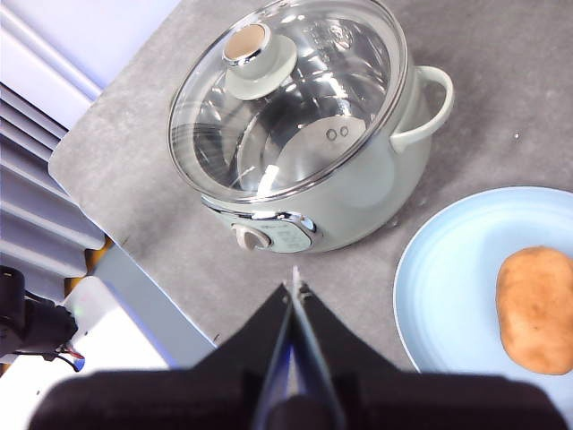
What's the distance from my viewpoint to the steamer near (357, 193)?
About 34.0 cm from the camera.
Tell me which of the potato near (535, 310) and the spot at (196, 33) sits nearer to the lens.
Closer: the potato near (535, 310)
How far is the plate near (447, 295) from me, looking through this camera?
I'd say 36.1 cm.
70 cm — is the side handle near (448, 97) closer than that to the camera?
Yes
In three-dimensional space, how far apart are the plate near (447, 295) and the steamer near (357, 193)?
Looks like 12.4 cm.
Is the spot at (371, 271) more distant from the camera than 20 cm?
Yes
